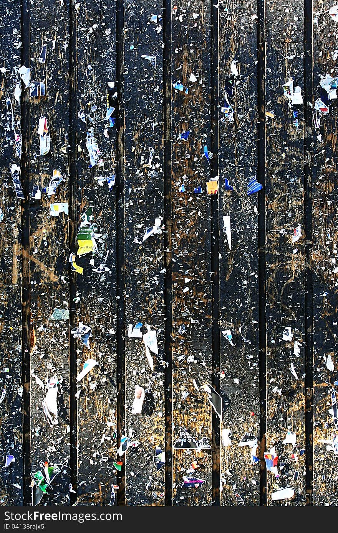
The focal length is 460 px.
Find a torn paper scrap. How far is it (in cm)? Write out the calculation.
Position in the image: (51, 402)
Endpoints: (50, 425), (52, 378)
Apparent span = sqrt((52 - 50)^2 + (425 - 378)^2) = 47 px
Physical span ≈ 10.5 cm
Distance = focal length * physical span / apparent span = 460 * 10.5 / 47 = 102.8 cm
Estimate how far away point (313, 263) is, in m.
1.000
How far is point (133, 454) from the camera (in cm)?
99.9
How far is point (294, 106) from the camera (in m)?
0.993
